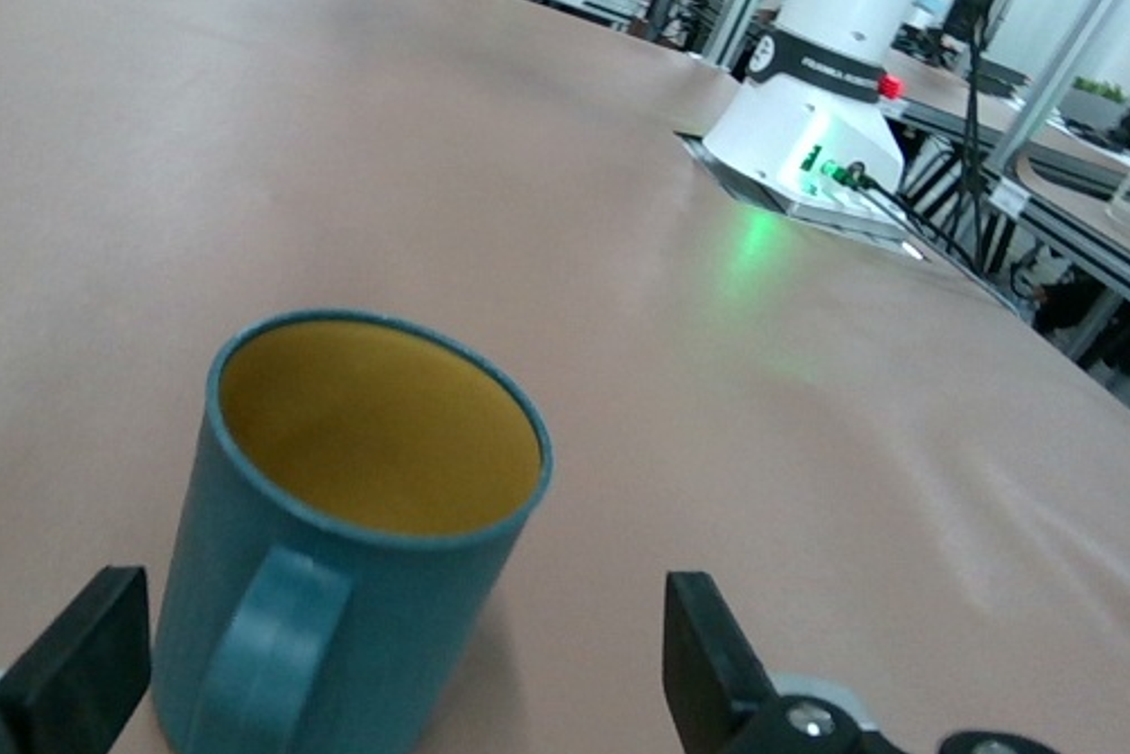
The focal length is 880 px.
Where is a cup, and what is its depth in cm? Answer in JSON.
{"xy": [374, 467], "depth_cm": 23.6}
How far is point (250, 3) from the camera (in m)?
0.886
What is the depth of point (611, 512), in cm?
35.1
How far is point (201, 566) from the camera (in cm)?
18.6
